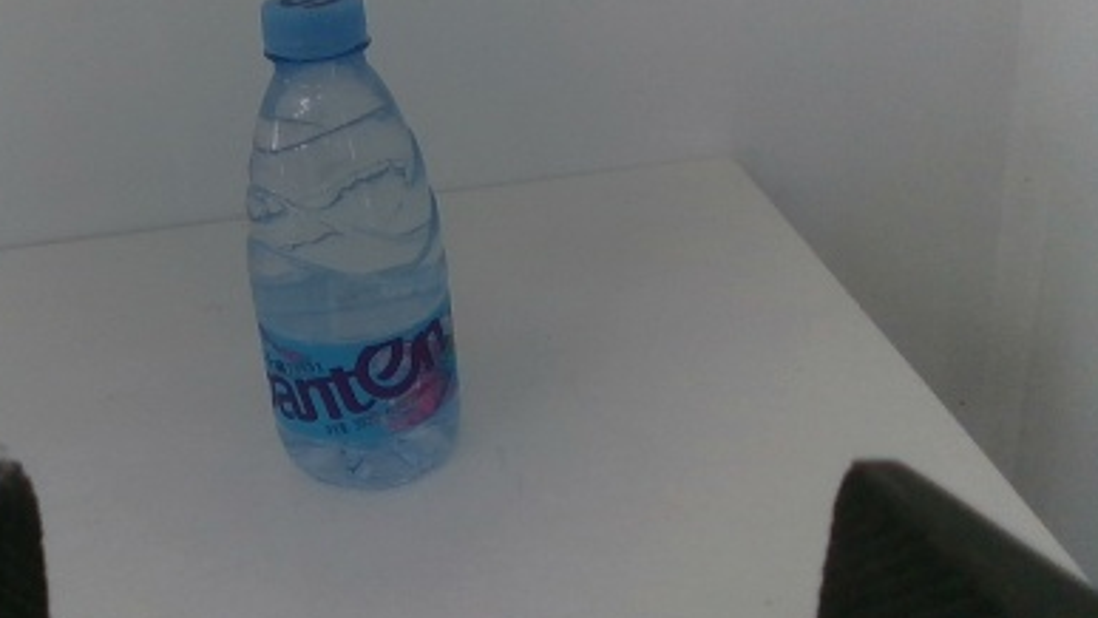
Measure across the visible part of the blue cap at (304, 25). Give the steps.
Actual span ≈ 3.0 cm
Edges: (264, 32), (365, 15)
Apparent span = √((365 - 264)² + (32 - 15)²) = 102 px
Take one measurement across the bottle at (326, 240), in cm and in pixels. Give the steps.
Actual span ≈ 6.0 cm
Edges: (249, 252), (437, 224)
Apparent span = √((437 - 249)² + (252 - 224)²) = 190 px
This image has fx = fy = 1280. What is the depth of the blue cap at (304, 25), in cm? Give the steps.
Distance = focal length · actual span / apparent span = 1280 · 3.0 / 102 = 37.6 cm
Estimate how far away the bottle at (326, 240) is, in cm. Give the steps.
Distance = focal length · actual span / apparent span = 1280 · 6.0 / 190 = 40.4 cm
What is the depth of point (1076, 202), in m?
0.61
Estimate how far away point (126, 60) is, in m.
0.62
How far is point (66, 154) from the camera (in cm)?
64.1
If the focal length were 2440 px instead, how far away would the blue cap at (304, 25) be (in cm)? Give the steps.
Distance = focal length · actual span / apparent span = 2440 · 3.0 / 102 = 71.8 cm
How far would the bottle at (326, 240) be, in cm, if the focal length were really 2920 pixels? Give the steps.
Distance = focal length · actual span / apparent span = 2920 · 6.0 / 190 = 92.2 cm
